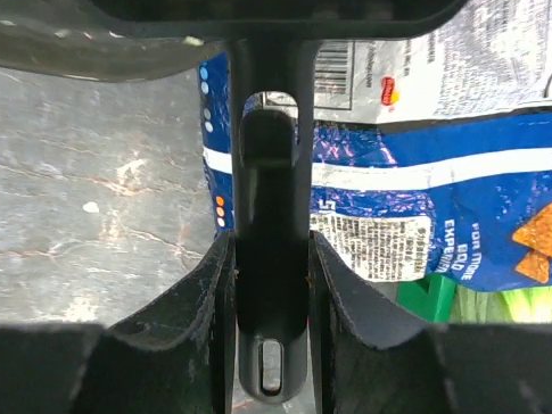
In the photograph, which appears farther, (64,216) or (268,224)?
(64,216)

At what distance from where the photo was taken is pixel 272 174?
122 millimetres

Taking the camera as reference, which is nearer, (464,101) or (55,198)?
(464,101)

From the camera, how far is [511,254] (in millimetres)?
226

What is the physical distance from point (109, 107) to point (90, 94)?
0.010 meters

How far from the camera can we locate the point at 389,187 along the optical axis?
199 mm

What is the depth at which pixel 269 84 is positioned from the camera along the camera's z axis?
114 mm

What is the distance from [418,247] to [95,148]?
0.551 feet

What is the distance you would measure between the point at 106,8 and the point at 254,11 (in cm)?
3.7

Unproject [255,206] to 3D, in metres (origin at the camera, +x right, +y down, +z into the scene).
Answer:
(-0.006, 0.000, 0.125)

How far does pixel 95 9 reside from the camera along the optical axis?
10.6cm

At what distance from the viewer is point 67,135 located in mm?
218

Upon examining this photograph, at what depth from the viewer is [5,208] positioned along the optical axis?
22.6 cm

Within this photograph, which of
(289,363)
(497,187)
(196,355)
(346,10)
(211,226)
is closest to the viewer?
(196,355)

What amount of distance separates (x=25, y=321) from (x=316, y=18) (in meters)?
0.245

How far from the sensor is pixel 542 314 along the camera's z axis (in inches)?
11.07

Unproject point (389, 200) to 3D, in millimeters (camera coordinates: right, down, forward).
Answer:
(52, -3, 202)

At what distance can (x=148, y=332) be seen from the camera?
74 millimetres

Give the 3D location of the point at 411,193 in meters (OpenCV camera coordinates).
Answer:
(0.061, -0.006, 0.200)

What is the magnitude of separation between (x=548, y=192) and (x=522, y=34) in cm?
8.1

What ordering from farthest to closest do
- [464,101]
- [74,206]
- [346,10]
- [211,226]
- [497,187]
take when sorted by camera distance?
[211,226], [74,206], [497,187], [464,101], [346,10]

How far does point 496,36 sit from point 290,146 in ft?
0.410

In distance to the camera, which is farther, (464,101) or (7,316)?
(7,316)
